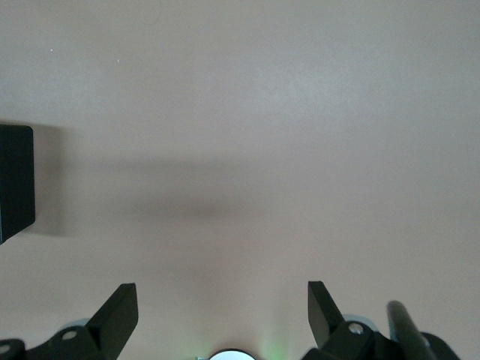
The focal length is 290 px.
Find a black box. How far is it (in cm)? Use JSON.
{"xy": [17, 183], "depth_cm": 58.0}
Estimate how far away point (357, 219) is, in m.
0.631
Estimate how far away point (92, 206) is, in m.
0.654
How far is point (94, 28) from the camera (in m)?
0.573
